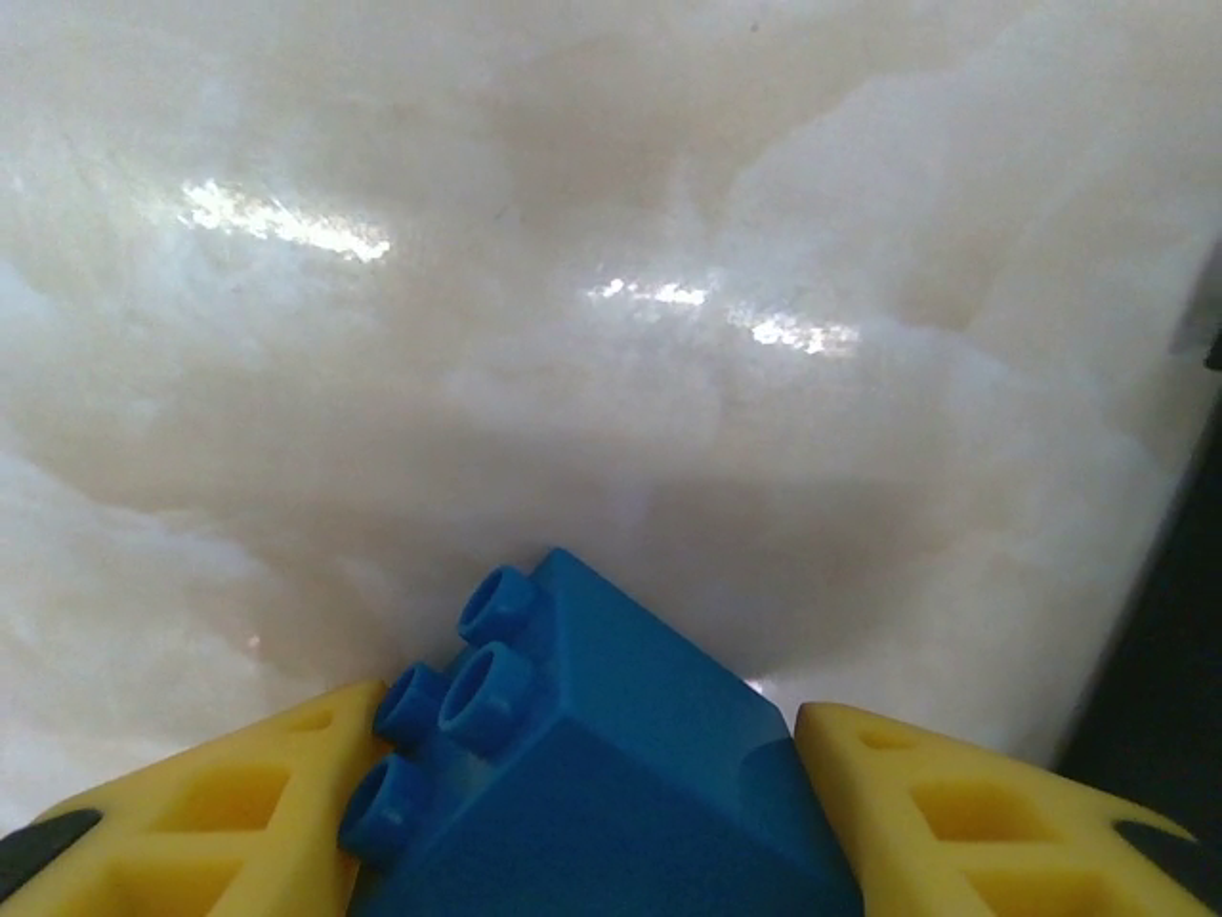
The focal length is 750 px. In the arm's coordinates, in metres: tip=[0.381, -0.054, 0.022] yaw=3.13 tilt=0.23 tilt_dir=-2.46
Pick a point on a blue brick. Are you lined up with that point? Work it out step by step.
Blue brick: pixel (621, 765)
Where the gripper would land: (604, 739)
Error right in the picture ≈ -0.003 m
Error up in the picture ≈ 0.017 m (measured in the arm's xy plane; from this camera angle, the point appears below the landing spot)
Picture right, in the arm's axes = (cos(yaw), sin(yaw)) = (cos(3.13), sin(3.13)) = (-1.000, 0.012)
Picture up, in the arm's axes = (-sin(yaw), cos(yaw)) = (-0.012, -1.000)
Move = error right × picture right + error up × picture up = -0.003 × (-1.000, 0.012) + 0.017 × (-0.012, -1.000) = (0.003, -0.017) m
Target = tip + move = (0.381, -0.054) + (0.003, -0.017) = (0.384, -0.071) m
Length of the move = √(0.003² + (-0.017)²) = 0.017 m
Lined up (within 0.02 m)? 0.017 < 0.02, so yes
